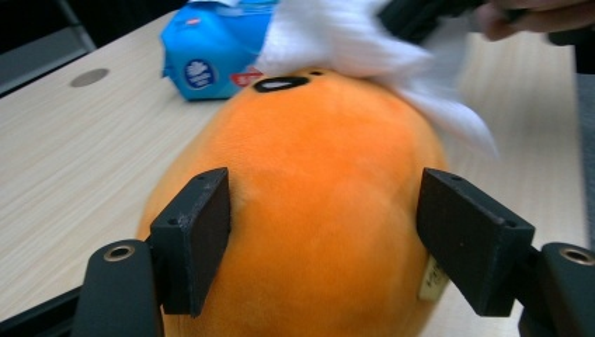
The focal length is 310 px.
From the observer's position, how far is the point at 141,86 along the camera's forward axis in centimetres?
36.0

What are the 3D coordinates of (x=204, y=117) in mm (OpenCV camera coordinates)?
(-89, -49, 292)

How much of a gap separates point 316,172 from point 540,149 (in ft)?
0.64

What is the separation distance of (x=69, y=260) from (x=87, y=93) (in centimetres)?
25.5

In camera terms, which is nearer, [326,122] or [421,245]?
[421,245]

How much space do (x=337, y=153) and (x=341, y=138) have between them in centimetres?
1.7

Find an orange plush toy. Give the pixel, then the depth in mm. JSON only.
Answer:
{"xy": [316, 197], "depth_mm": 87}

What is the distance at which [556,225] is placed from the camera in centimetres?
16.4

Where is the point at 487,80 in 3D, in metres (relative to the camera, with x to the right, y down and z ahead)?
(0.167, -0.078, 0.266)

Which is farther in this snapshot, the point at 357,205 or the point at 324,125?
the point at 324,125

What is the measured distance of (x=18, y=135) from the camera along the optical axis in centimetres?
32.0

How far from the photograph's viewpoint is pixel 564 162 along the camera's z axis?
193mm

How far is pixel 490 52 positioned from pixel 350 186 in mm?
297

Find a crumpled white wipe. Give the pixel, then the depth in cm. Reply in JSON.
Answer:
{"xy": [351, 34], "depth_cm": 12.4}

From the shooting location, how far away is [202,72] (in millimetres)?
282

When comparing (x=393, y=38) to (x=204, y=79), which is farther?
(x=204, y=79)

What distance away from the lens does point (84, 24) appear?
163.9cm

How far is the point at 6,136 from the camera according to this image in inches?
12.71

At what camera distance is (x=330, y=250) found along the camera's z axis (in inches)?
3.24
